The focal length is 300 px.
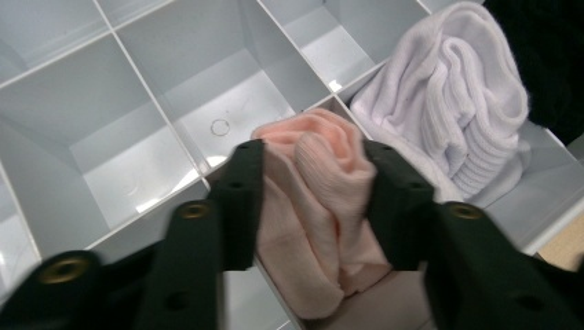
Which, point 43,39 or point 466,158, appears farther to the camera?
point 43,39

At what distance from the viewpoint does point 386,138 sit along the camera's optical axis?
0.119 m

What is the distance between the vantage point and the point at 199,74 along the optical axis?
0.602 feet

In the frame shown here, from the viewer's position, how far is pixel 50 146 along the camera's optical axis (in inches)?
5.99

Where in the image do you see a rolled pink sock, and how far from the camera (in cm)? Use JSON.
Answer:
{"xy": [317, 206], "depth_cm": 8.6}

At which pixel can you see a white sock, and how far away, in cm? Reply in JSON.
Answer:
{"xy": [462, 103], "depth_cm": 10.6}

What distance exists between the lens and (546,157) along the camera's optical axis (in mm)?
123

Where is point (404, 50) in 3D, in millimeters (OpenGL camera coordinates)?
(44, 45, -116)

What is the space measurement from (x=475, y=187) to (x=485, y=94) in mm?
36

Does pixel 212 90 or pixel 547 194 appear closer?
pixel 547 194

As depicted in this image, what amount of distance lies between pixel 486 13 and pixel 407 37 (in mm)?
31

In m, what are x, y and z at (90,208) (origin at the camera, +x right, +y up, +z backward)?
(-0.104, -0.022, -0.153)

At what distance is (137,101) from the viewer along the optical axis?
0.171 metres

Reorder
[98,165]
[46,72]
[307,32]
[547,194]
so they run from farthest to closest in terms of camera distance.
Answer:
[307,32] > [98,165] > [46,72] > [547,194]

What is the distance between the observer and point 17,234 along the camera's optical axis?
0.517ft

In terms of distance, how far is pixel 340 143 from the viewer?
88 millimetres

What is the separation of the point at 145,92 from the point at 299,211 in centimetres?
13.1

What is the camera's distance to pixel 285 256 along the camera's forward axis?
89 mm
